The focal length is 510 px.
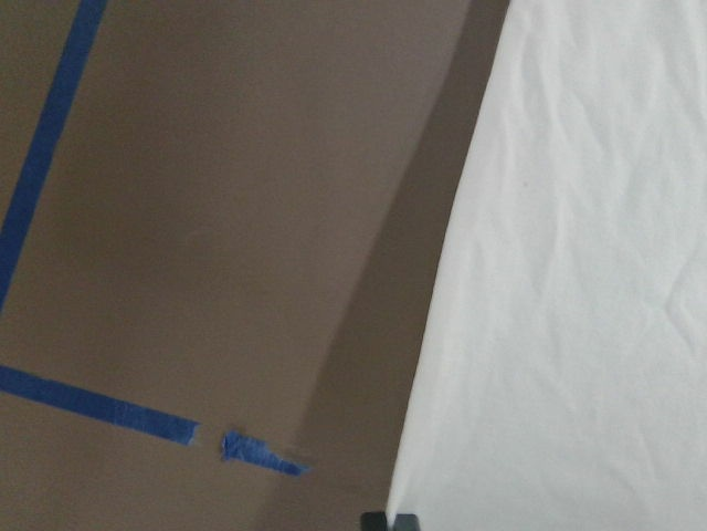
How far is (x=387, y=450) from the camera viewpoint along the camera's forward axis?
215 millimetres

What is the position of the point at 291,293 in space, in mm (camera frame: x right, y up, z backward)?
(-26, -10, -214)

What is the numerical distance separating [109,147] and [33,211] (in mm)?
40

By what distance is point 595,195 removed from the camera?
0.731 ft

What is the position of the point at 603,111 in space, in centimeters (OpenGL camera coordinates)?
(10.9, 6.9, -22.4)

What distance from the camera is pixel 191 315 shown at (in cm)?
21.1

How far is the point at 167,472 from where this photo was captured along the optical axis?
0.209 m

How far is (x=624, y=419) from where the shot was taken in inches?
8.71

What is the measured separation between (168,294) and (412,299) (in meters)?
0.101

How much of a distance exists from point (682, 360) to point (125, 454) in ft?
0.784

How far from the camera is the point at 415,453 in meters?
0.208

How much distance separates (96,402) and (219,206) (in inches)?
3.66

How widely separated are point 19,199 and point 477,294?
192 mm

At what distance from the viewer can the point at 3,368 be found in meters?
0.205

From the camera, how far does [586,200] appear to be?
223mm

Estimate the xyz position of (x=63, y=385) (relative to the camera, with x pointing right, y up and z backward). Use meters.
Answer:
(-0.117, -0.047, -0.206)

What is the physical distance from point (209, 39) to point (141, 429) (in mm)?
163

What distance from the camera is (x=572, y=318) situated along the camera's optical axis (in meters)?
0.221
